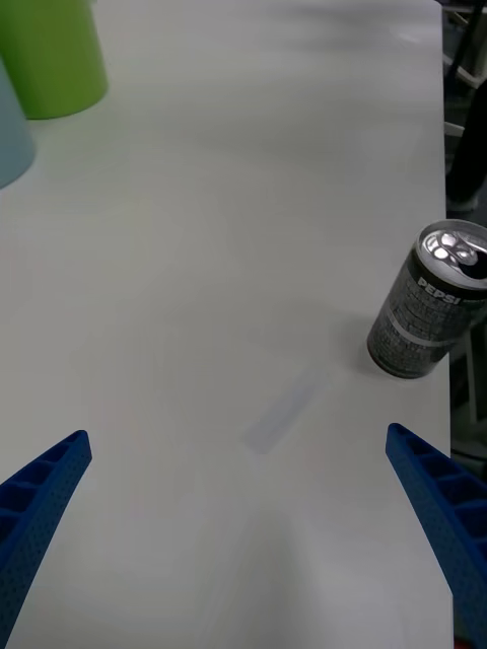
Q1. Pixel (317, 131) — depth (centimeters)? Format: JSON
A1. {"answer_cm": 47.5}

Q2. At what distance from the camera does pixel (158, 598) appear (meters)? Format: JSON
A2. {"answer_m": 0.212}

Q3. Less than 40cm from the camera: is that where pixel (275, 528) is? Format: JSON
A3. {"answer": true}

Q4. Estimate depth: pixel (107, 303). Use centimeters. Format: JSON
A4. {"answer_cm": 32.8}

